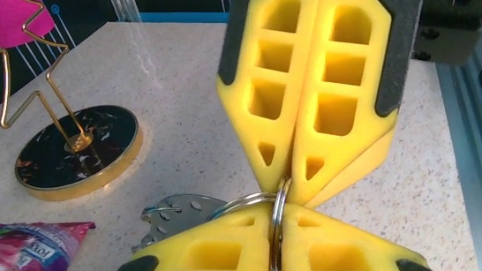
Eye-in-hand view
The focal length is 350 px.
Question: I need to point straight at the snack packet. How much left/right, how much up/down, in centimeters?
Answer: left 22.8, then down 20.3

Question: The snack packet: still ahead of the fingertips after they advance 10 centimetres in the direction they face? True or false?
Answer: True.

